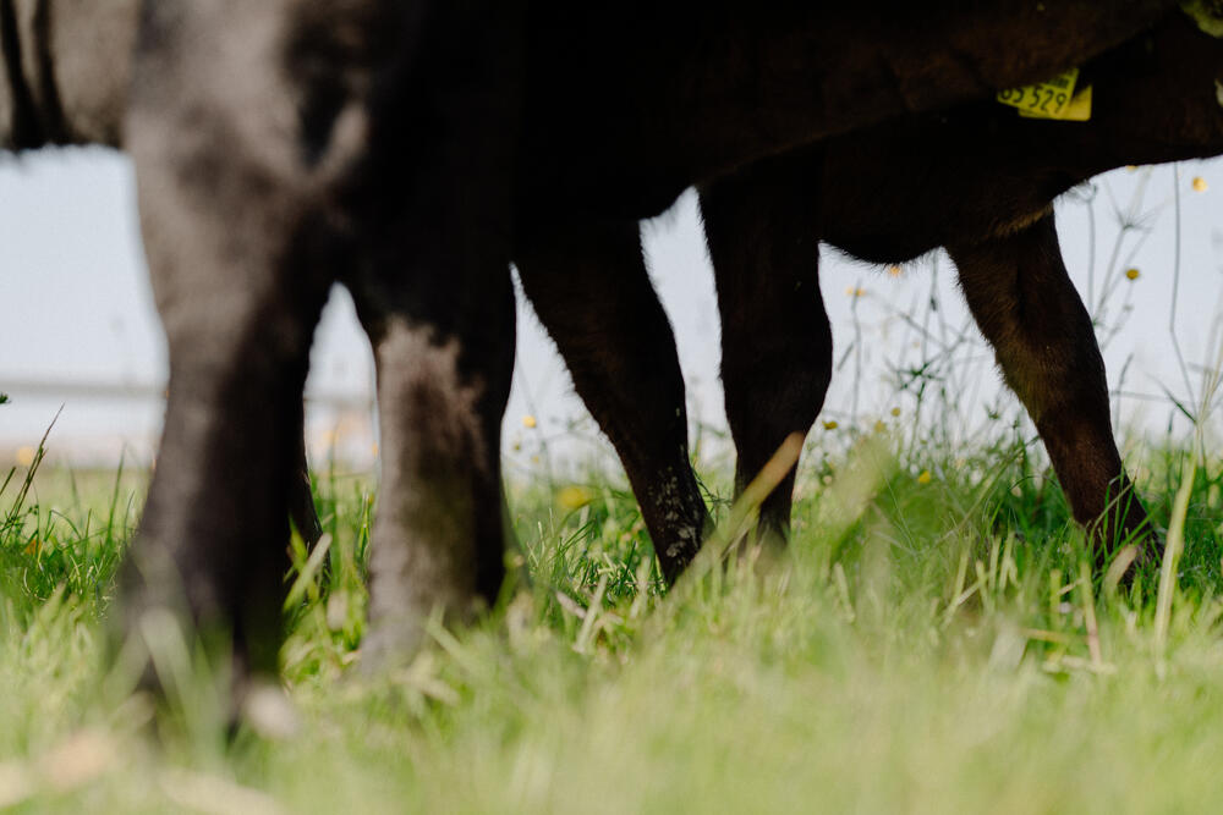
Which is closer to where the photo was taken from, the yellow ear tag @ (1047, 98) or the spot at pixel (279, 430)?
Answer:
the spot at pixel (279, 430)
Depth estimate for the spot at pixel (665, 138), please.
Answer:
115.1 centimeters
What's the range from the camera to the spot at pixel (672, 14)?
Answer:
111.4 centimeters
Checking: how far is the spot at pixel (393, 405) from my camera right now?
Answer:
97.0 centimeters
